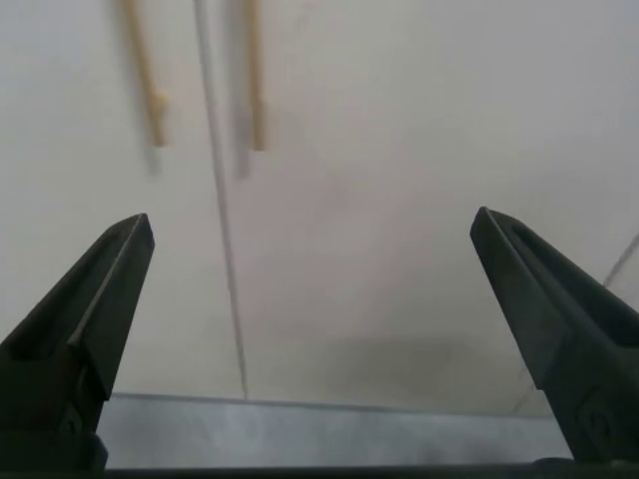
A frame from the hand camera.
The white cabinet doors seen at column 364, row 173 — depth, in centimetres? 39.1 cm
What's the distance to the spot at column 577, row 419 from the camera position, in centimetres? 9.0 cm
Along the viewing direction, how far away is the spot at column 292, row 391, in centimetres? 67.4 cm
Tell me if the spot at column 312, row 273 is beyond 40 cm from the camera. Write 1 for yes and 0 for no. 1
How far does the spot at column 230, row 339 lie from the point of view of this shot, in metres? 0.571 m
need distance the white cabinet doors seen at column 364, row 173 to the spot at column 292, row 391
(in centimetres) 42.0 cm
